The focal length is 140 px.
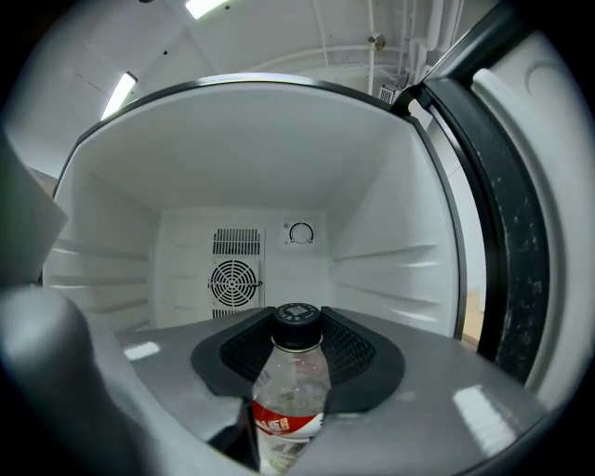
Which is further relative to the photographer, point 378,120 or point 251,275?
point 251,275

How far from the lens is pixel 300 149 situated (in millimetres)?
123

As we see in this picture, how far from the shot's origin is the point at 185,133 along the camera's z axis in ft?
0.286

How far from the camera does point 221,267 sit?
0.232m

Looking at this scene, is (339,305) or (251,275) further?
(251,275)

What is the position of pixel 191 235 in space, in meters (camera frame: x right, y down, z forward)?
(-0.206, -0.001, 0.235)

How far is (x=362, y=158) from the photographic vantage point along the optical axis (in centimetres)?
12.7

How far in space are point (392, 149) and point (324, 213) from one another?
178 mm

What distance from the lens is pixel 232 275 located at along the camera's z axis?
0.756ft

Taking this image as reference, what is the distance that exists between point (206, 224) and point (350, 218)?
256 mm

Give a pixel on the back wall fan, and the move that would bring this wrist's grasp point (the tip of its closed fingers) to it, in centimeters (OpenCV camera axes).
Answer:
(235,282), offset (-10.2, 2.8, 12.2)

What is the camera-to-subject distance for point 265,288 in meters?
0.239

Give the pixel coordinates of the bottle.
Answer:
[290,390]

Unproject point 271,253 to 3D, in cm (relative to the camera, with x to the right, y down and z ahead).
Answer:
(-4.9, 3.2, 25.3)

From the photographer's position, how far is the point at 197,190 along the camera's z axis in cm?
17.9

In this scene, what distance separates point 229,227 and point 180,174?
0.130m

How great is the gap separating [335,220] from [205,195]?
21.8 cm

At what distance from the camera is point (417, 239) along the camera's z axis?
87 millimetres
